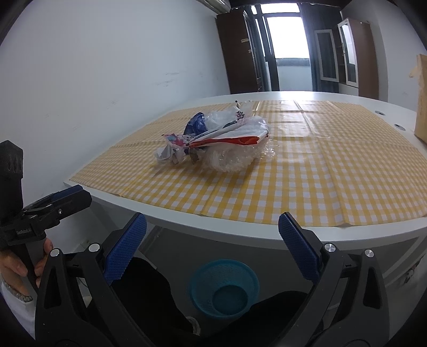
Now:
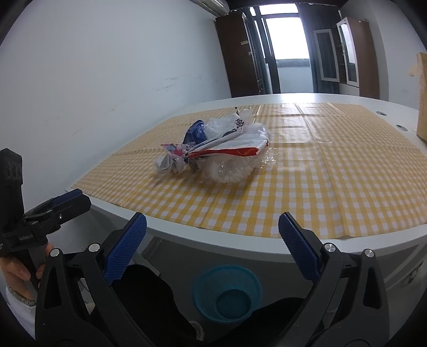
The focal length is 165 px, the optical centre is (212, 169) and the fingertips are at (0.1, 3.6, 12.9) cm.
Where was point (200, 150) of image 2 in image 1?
[201, 139]
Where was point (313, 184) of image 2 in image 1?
[312, 175]
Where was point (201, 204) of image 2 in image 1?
[202, 193]
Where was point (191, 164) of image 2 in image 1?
[192, 155]
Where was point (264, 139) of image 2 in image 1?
[264, 130]
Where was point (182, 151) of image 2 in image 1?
[183, 141]
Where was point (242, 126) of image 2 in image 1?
[243, 118]
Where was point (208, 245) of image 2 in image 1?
[209, 232]
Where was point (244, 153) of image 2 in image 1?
[245, 142]
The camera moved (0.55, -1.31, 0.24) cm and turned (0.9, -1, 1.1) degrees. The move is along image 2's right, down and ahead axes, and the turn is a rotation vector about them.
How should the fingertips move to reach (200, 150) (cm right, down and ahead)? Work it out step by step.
In image 1: (201, 139)
Lens distortion: small
Without the rotation = (201, 139) rotated by (-0.9, 1, -1.1) degrees = (203, 142)
Parallax in y = 142 - 150 = -8 px, too small to triangulate
Depth by eye ≈ 29.0 cm
Right of the camera ≈ -2.1 cm
Down from the camera ≈ -3.5 cm
From the fingertips = (right, down, depth) - fingertips = (-2.1, -3.5, 29.0) - (0.1, 3.6, 12.9) = (-2.2, -7.1, 16.1) cm
Is that point where the fingertips would close? no
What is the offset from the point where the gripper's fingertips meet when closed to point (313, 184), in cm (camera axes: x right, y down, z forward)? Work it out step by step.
In image 1: (312, 175)
Lens distortion: too large to triangulate
Depth by eye ≈ 22.1 cm
Right of the camera ≈ 15.6 cm
Down from the camera ≈ 2.3 cm
From the fingertips = (right, down, depth) - fingertips = (15.6, 2.3, 22.1) - (0.1, 3.6, 12.9) = (15.5, -1.3, 9.2) cm
Is that point where the fingertips would close? no
